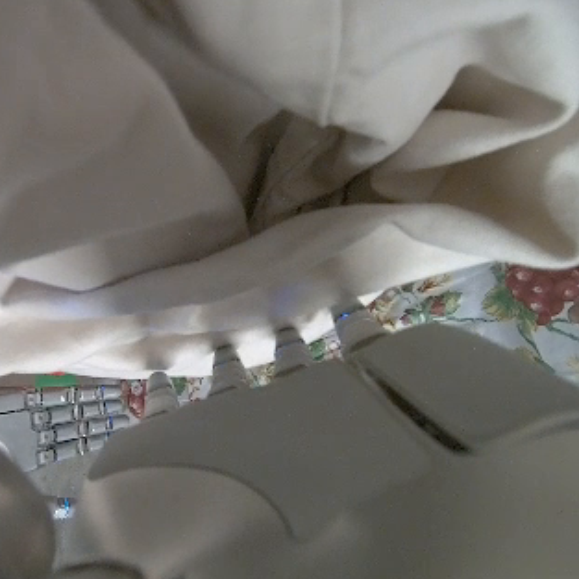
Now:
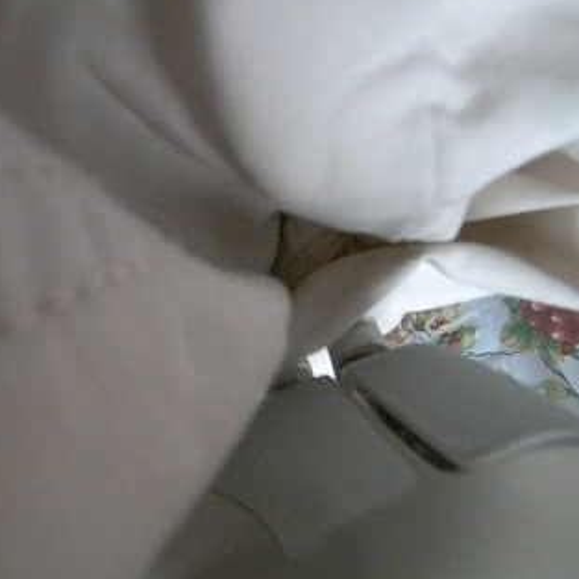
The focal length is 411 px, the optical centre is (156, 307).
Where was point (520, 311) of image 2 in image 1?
[505, 280]
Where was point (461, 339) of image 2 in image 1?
[445, 303]
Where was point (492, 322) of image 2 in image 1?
[478, 289]
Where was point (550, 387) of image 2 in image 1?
[521, 355]
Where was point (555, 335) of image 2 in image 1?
[534, 306]
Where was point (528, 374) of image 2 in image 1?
[502, 341]
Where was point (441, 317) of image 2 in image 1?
[429, 281]
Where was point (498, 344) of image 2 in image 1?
[479, 311]
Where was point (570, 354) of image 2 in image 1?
[545, 324]
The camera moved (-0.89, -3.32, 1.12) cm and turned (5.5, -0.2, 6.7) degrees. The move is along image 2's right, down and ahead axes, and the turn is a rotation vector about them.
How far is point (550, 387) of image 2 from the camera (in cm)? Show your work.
In image 1: (521, 355)
Lens distortion: small, but non-square pixels can throw off triangulation
Depth ≈ 43.4 cm
